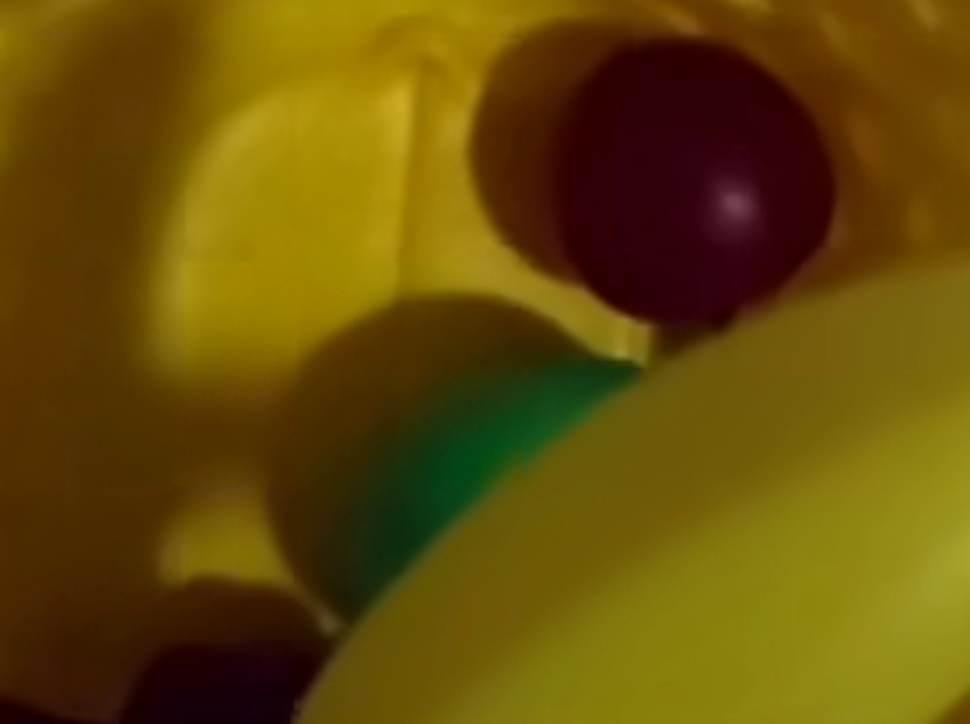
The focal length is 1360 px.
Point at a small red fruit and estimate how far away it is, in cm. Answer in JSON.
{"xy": [691, 176], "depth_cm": 19.6}
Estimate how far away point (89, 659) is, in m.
0.238
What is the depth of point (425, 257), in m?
0.229
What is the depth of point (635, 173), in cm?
19.8
